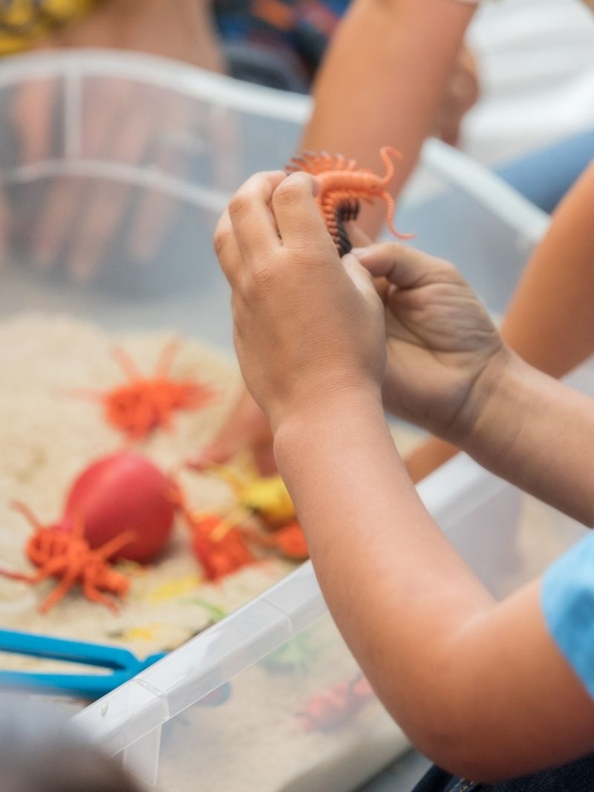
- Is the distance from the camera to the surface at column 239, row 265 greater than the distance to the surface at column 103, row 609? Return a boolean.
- False
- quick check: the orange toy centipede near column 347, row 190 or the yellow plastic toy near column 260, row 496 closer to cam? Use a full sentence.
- For the orange toy centipede near column 347, row 190 versus the yellow plastic toy near column 260, row 496, closer to the camera is the orange toy centipede.
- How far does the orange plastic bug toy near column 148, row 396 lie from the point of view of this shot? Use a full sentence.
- The distance between the lens and the orange plastic bug toy near column 148, row 396 is 884mm.
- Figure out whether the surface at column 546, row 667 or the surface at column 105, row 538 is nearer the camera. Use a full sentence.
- Comparing how far the surface at column 105, row 538 and the surface at column 546, row 667 are from the camera, the nearer is the surface at column 546, row 667.
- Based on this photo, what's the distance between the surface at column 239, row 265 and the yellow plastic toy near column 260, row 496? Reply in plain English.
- Straight-line distance, the surface at column 239, row 265 to the yellow plastic toy near column 260, row 496: 252mm.
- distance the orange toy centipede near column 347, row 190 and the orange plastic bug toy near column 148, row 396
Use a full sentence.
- From the orange toy centipede near column 347, row 190 to the orange plastic bug toy near column 148, row 396 it is 308mm.
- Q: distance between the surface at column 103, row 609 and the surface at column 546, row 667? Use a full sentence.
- The segment joining the surface at column 103, row 609 and the surface at column 546, row 667 has a length of 302mm.
